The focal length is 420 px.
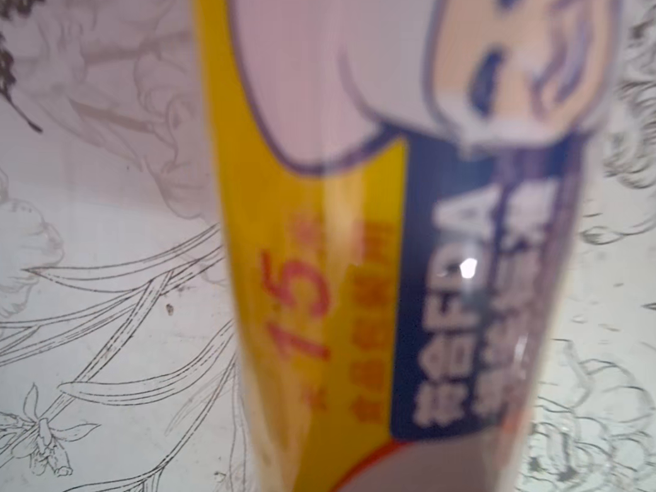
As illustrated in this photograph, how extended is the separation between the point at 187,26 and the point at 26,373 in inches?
5.35

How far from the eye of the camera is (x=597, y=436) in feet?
0.534

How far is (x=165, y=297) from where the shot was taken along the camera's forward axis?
167 mm

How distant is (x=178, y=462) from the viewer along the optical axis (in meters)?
0.182

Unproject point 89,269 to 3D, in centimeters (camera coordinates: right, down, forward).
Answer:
(-8.5, 0.9, 16.7)

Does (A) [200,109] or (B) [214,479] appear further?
(B) [214,479]

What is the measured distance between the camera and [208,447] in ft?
0.587

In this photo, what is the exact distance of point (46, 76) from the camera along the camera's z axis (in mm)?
154

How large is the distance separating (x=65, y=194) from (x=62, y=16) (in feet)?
0.174

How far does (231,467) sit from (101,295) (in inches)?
3.25

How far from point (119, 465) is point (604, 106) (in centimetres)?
22.7

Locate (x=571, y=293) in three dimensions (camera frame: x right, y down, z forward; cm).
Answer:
(9.4, 1.7, 15.1)

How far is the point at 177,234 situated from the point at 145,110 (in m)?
0.040

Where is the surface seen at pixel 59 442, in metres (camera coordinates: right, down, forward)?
(-0.107, 0.075, 0.184)

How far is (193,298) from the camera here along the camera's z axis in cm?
16.6

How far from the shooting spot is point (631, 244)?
0.478 feet

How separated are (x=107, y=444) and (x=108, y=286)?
2.52 inches

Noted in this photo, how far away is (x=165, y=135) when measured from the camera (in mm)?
154

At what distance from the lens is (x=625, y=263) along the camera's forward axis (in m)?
0.147

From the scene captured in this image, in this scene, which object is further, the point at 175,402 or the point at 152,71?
the point at 175,402
